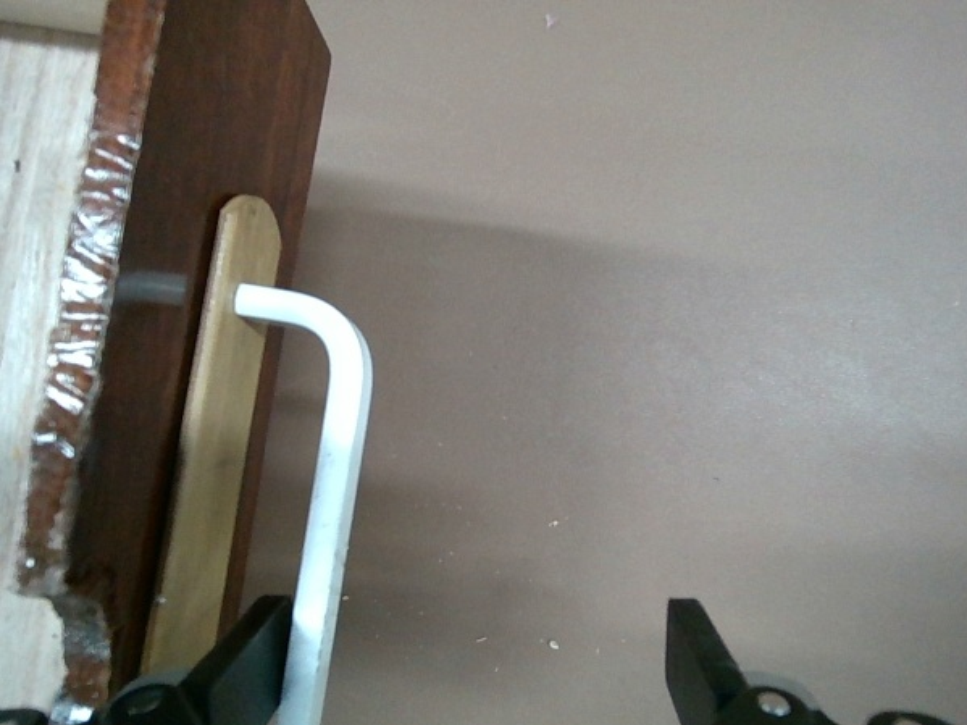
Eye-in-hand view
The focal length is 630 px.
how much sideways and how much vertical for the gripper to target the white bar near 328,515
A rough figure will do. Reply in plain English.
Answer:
Move 0.03 m to the left and 0.04 m up.
